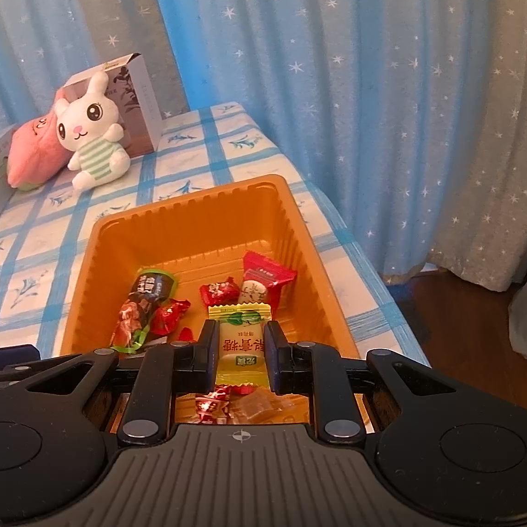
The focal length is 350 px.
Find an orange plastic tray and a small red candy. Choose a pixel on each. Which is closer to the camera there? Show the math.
Orange plastic tray: pixel (196, 237), depth: about 38.4 cm
Small red candy: pixel (166, 318), depth: about 30.8 cm
Compare the depths: 30.8 < 38.4
Closer: small red candy
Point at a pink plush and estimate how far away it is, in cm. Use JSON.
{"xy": [38, 155], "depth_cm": 59.0}
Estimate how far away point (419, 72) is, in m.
0.690
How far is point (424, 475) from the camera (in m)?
0.041
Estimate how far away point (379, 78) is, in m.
0.713
